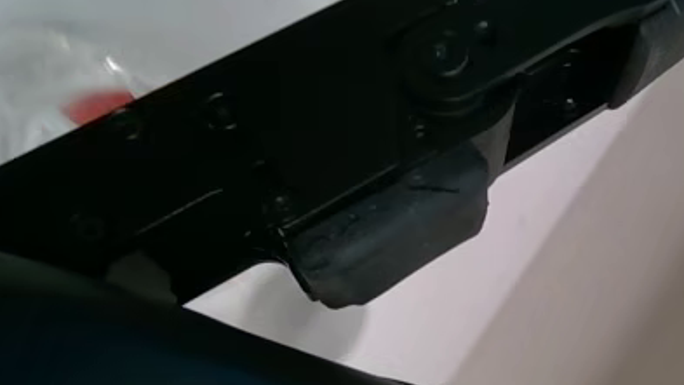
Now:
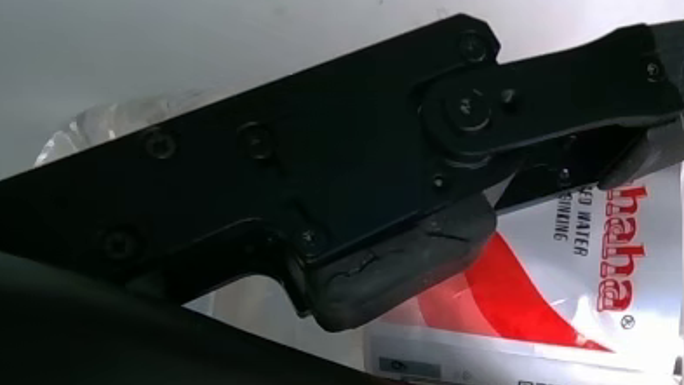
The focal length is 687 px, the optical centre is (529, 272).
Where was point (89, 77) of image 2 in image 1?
out of view
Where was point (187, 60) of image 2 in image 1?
out of view
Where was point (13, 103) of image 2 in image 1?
out of view
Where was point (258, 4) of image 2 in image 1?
out of view
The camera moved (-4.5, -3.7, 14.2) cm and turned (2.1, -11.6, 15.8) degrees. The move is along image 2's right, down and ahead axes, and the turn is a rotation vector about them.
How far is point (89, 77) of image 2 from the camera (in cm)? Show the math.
Same point in image 1: out of view, so can't triangulate
Depth by eye: about 13.9 cm
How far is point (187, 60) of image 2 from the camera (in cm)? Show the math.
Same point in image 1: out of view, so can't triangulate
Depth by eye: about 15.4 cm
